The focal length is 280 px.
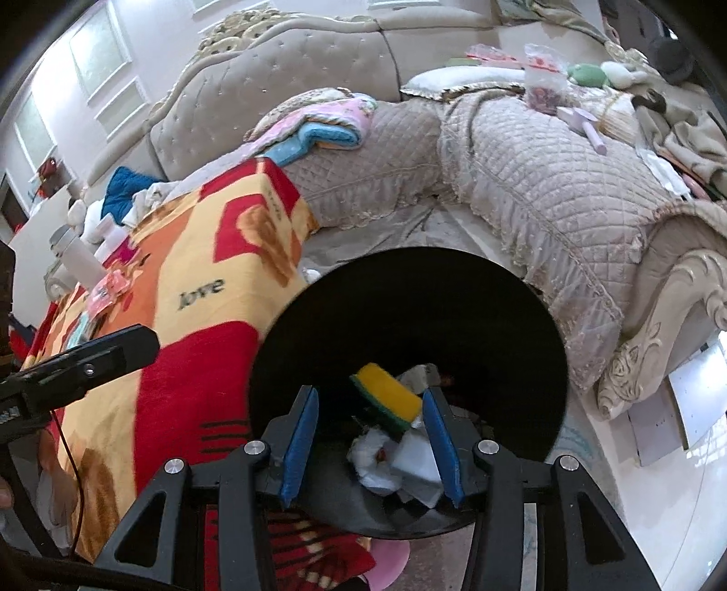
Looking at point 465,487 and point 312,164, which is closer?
point 465,487

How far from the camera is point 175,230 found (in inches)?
14.11

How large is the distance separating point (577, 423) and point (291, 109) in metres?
1.34

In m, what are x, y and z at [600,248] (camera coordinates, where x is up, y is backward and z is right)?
(0.132, -0.356, 0.419)

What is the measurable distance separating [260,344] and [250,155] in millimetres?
972

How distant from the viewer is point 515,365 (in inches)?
7.29

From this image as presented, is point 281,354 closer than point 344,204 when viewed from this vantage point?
Yes

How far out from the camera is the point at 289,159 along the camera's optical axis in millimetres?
829

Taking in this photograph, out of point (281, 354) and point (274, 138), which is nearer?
point (281, 354)

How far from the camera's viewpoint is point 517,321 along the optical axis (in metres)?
0.18

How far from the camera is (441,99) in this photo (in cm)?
85.1

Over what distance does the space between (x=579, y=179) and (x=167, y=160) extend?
1.93m

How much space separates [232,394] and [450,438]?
0.14 m

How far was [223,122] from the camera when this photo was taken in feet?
3.53

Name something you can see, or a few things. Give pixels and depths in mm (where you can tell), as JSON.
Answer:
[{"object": "pale foam block", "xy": [416, 457]}, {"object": "yellow sponge", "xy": [386, 389], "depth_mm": 234}, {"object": "black bin", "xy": [500, 291], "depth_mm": 185}]

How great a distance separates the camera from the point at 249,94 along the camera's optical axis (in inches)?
38.92

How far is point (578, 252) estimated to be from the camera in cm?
41.6

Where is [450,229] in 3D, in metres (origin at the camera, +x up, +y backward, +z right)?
(0.340, -0.946, 0.306)
